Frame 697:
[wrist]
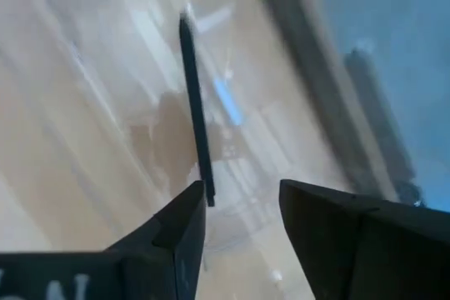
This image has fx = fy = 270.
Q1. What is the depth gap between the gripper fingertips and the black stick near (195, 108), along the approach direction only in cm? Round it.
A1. 12cm.

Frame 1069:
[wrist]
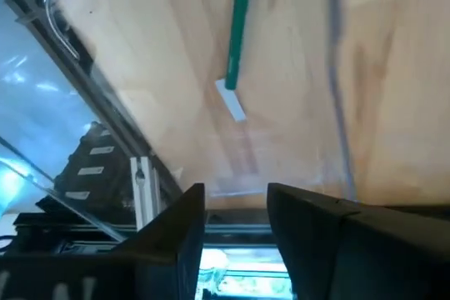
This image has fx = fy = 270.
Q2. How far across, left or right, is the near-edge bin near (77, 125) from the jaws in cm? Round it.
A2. 15cm left.

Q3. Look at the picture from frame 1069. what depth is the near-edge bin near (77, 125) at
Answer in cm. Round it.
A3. 26cm.

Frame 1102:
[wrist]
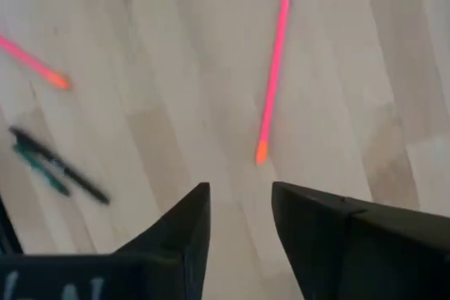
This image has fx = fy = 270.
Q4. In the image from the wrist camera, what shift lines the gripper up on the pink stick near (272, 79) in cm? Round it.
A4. 5cm right, then 2cm up.

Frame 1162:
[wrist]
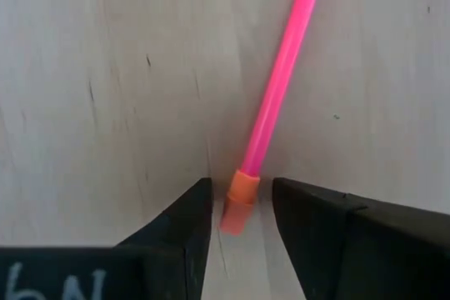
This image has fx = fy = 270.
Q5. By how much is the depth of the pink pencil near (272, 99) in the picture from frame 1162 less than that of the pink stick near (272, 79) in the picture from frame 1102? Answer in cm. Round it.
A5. 18cm.

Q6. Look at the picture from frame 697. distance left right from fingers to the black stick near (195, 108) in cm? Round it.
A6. 3cm left.

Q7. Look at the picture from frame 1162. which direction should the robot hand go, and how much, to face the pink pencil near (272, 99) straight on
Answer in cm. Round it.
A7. 1cm right, then 4cm up.

